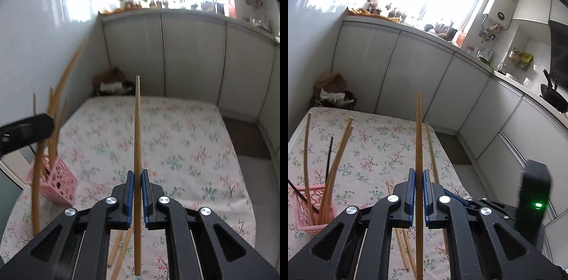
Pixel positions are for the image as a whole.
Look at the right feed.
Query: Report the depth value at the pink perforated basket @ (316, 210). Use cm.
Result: 14.8 centimetres.
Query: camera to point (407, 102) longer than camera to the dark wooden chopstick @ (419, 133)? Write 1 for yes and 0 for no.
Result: 1
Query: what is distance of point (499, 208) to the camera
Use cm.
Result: 14.9 centimetres.
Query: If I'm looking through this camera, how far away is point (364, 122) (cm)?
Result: 47.1 centimetres.
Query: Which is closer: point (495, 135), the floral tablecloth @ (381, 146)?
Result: The floral tablecloth @ (381, 146).
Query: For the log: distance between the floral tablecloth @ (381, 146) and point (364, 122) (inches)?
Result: 5.4 inches.
